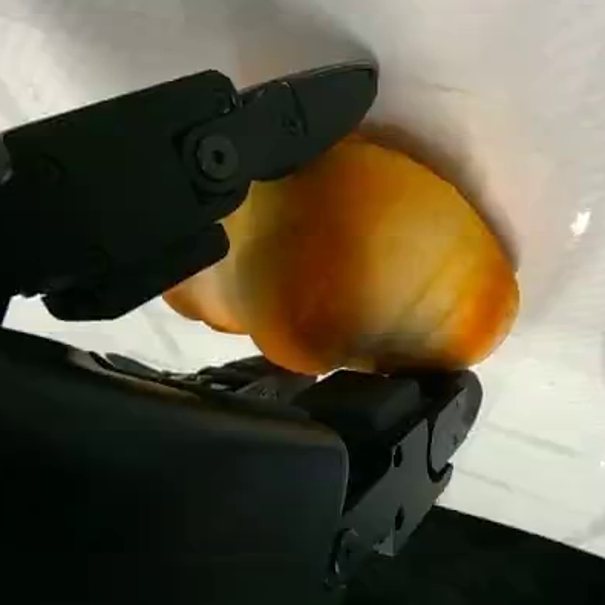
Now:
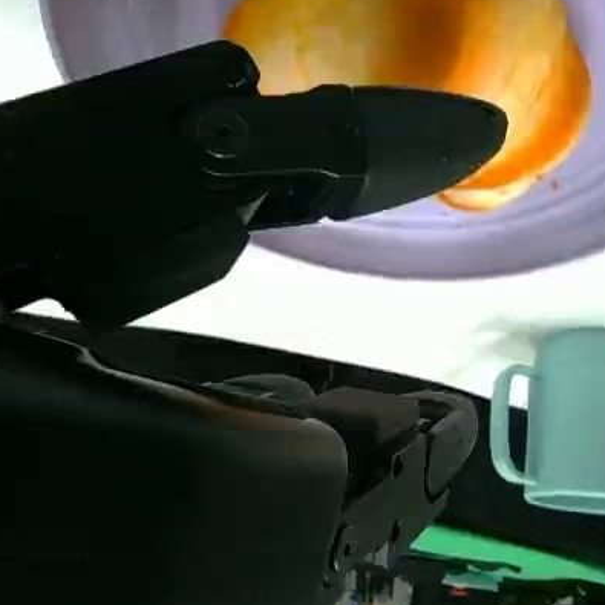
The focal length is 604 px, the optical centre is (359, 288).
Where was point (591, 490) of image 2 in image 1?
out of view
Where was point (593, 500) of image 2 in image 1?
out of view
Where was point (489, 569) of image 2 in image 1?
out of view
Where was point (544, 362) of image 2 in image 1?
out of view
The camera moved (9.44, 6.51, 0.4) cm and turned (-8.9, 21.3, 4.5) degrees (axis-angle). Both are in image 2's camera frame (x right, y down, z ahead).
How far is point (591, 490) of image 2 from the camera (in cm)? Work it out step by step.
In image 1: out of view, so can't triangulate
Depth ≈ 31.0 cm
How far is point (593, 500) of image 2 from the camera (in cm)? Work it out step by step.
In image 1: out of view, so can't triangulate
Depth ≈ 34.8 cm
